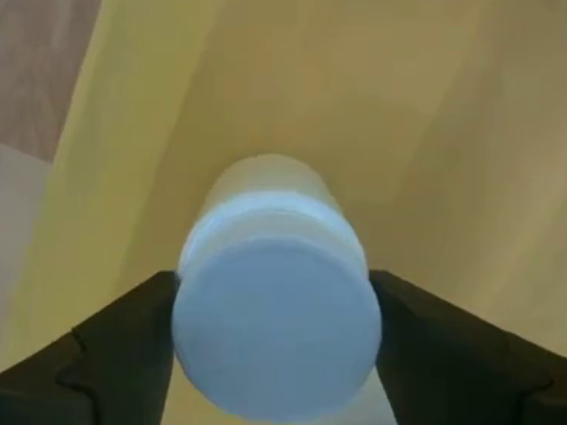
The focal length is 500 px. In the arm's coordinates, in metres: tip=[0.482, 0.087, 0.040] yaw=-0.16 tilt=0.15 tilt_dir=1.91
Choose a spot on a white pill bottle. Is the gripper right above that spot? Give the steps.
White pill bottle: pixel (271, 293)
Going straight down, the gripper lands at: (274, 290)
Gap right in the image ≈ -0.002 m
Gap up in the image ≈ 0.010 m
Image right, in the arm's axes = (cos(yaw), sin(yaw)) = (cos(-0.16), sin(-0.16)) = (0.987, -0.159)
Image up, in the arm's axes = (-sin(yaw), cos(yaw)) = (0.159, 0.987)
Move = gap right × image right + gap up × image up = -0.002 × (0.987, -0.159) + 0.010 × (0.159, 0.987) = (0.000, 0.010) m
New position = tip + move = (0.482, 0.087) + (0.000, 0.010) = (0.482, 0.097) m
Length of the move = √(0.000² + 0.010²) = 0.010 m
Lined up (within 0.02 m)? 0.010 < 0.02, so yes
